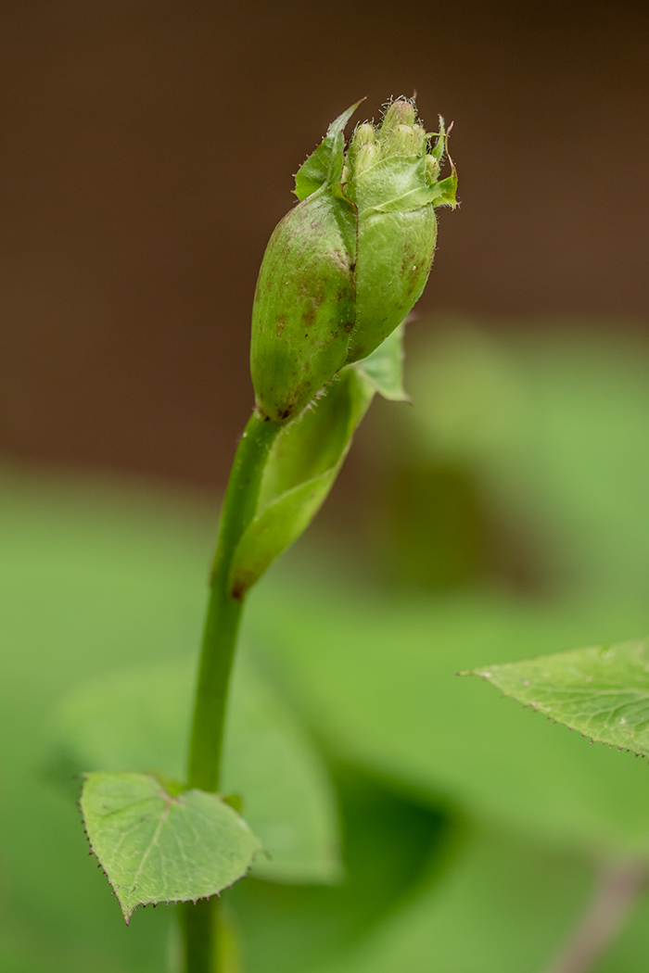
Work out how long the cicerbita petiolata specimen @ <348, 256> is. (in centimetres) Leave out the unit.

4.8

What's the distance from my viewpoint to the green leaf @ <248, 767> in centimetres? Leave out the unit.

35.1

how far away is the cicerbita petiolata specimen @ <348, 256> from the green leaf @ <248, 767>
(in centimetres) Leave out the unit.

16.0

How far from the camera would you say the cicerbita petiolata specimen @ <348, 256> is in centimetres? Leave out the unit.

22.2

